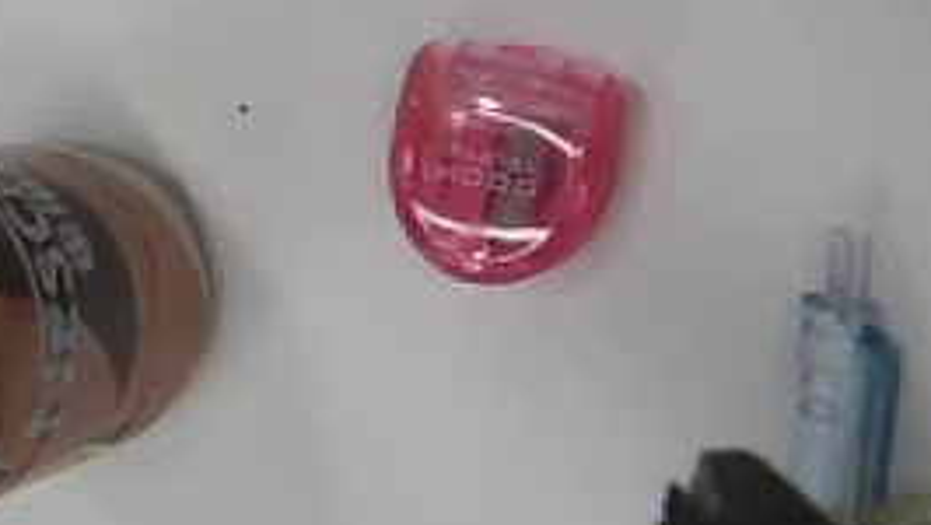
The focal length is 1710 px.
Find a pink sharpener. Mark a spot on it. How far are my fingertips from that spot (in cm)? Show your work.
Where the fingertips would meet: pixel (303, 509), depth: about 12.1 cm
Pink sharpener: pixel (512, 162), depth: about 28.0 cm
Ahead = object depth - fingertip depth = 28.0 - 12.1 = 15.9 cm
Right of the fingertips: about 3.3 cm
Down from the fingertips: about -2.3 cm
Straight-line distance = sqrt(ahead^2 + right^2 + down^2) = sqrt(15.9^2 + 3.3^2 + (-2.3)^2) = 16.4 cm
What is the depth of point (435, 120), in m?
0.286
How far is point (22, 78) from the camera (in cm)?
33.7
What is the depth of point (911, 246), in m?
0.277
